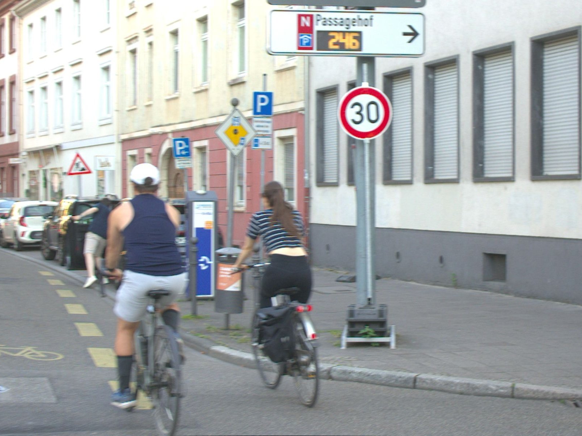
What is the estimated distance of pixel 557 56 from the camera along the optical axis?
17870mm

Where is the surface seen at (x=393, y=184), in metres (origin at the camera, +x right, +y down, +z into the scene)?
(1.91, -0.61, 23.28)

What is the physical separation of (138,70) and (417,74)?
73.3 ft

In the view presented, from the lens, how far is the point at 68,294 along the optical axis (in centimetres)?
2071

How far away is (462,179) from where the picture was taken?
2048cm

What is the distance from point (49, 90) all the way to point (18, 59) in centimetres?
659

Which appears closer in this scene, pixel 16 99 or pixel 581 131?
pixel 581 131

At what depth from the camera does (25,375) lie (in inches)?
408

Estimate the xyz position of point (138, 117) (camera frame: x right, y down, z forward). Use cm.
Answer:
(-532, -349, 4335)

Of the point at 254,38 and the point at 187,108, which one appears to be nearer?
the point at 254,38

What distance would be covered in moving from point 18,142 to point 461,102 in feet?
142

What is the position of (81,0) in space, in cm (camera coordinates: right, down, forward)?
(-845, -872, 5002)

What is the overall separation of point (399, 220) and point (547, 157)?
17.1ft

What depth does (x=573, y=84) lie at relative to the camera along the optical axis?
17.5m

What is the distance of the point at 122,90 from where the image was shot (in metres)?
45.9

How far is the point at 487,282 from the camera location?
1970 centimetres

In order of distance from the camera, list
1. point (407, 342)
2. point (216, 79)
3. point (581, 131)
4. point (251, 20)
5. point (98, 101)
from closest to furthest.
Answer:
point (407, 342)
point (581, 131)
point (251, 20)
point (216, 79)
point (98, 101)

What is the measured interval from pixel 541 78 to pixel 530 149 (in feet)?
3.42

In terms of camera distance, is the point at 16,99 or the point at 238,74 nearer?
the point at 238,74

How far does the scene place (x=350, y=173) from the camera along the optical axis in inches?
1016

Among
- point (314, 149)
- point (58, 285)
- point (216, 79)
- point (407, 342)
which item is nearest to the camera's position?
point (407, 342)

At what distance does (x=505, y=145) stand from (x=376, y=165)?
5146 millimetres

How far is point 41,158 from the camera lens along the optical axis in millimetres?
56613
